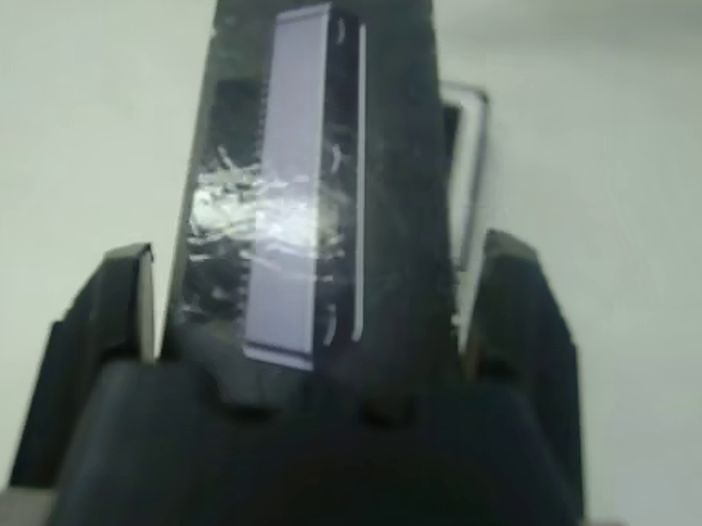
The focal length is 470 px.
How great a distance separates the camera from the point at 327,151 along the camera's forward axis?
0.11 meters

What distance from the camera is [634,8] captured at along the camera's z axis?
28.7cm

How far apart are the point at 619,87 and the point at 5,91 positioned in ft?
1.01

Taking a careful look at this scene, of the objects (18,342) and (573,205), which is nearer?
(18,342)

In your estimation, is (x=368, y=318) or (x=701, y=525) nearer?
(x=368, y=318)

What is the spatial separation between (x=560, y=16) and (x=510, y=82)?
0.204ft

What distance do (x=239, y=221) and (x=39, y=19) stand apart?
0.26 m

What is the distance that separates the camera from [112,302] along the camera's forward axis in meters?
0.08

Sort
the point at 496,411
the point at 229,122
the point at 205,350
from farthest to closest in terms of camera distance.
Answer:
the point at 229,122
the point at 205,350
the point at 496,411

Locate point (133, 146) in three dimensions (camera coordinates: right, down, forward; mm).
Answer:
(-102, -55, 212)

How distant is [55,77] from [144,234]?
119 mm

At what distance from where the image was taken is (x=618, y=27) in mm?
278

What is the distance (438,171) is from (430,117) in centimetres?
1.6

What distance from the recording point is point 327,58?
12.3cm

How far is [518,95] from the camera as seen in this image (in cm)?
24.7

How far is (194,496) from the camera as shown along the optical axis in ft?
0.13

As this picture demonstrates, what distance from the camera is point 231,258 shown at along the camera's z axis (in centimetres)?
9.6

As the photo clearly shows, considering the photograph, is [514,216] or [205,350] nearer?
[205,350]

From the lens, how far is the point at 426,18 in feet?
0.43

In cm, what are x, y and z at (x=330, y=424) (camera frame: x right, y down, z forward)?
(-0.2, 1.7, 4.8)

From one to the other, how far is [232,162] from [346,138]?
0.03 m

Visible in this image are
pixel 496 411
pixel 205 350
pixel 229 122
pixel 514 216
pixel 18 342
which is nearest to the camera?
pixel 496 411

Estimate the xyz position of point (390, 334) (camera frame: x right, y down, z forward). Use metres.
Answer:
(0.007, 0.013, 0.088)
